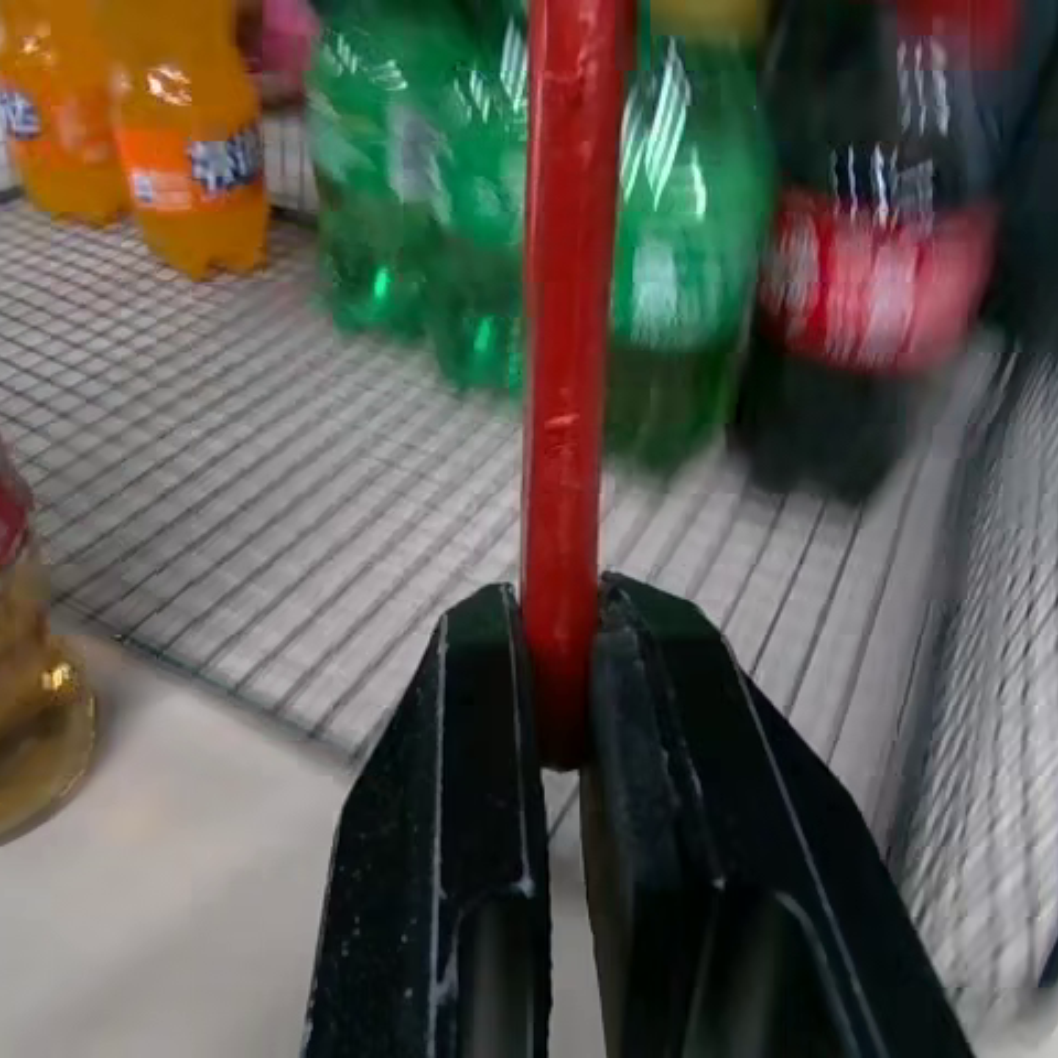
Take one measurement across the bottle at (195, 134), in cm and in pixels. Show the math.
True size ≈ 5.9 cm
Edge pixels: (118, 143), (259, 128)
Size in the image = sqrt((259 - 118)^2 + (143 - 128)^2) = 142 px
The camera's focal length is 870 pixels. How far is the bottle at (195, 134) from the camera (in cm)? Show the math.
Depth = focal length * true size / size in the image = 870 * 5.9 / 142 = 36.1 cm
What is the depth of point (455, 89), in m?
0.282
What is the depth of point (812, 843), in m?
0.061
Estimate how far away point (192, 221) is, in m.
0.378
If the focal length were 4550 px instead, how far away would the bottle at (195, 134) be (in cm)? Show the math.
Depth = focal length * true size / size in the image = 4550 * 5.9 / 142 = 189.0 cm
